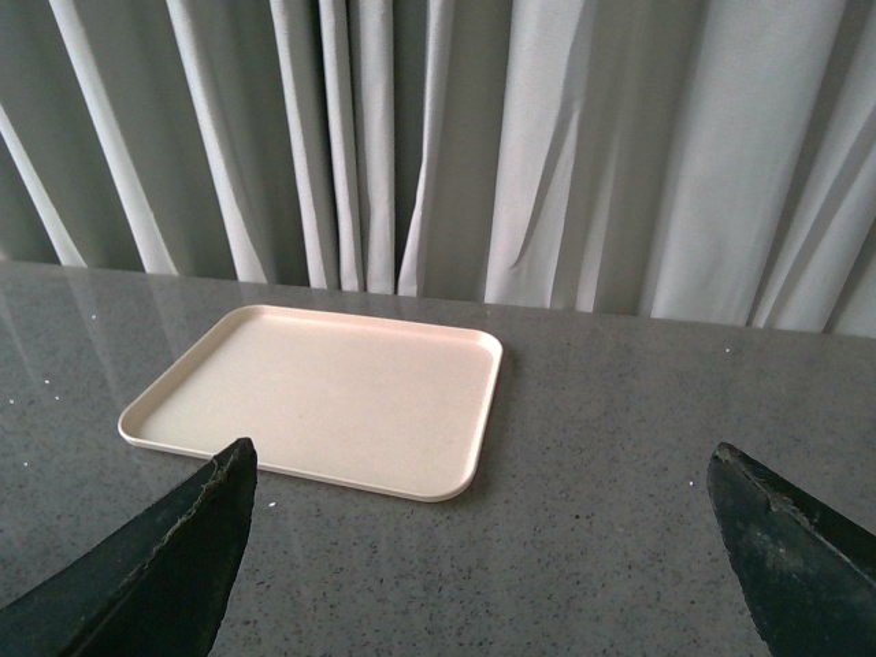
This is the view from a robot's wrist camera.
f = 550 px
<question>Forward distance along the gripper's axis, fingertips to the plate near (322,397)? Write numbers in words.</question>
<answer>three hundred twenty-five millimetres</answer>
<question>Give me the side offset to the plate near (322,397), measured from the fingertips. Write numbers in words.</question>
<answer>one hundred fifteen millimetres to the left</answer>
